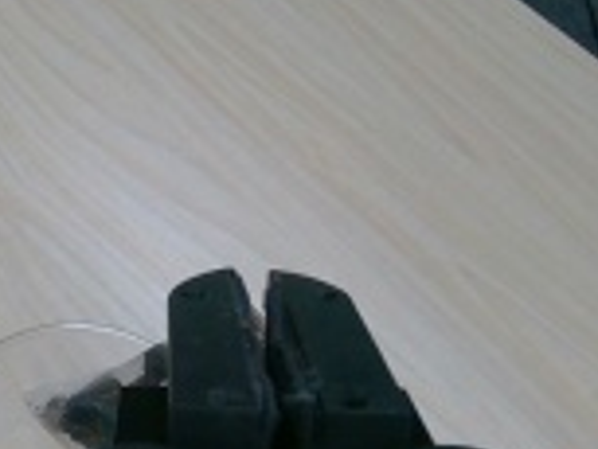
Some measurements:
1. Report the point-to-point distance between pixel [490, 349] and pixel [338, 310]. Give it in mm. No need to be exact.
261 millimetres
2. Would you say pixel [60, 134] sits under 200 millimetres away from the camera? (yes/no)
no
3. Camera-wise, pixel [189, 357] or pixel [216, 9], which is closer?
pixel [189, 357]
4. What distance is pixel [490, 349] from the camera at? Give it in mm. No need to be exact.
349 millimetres
5. How far away does pixel [338, 310] sit from the point where this was shot? Give it in mm. No need to be exact.
101 millimetres
6. how far away is pixel [498, 216] from the camera in this shot
Give it in mm. No need to be exact.
393 millimetres
7. need distance pixel [189, 357] to pixel [498, 216]
Give it in mm. No need to be exact.
321 millimetres
8. I need the actual distance from pixel [60, 134] to pixel [216, 9], not the on-screen one. Give it in mm. No need to be exact.
115 millimetres
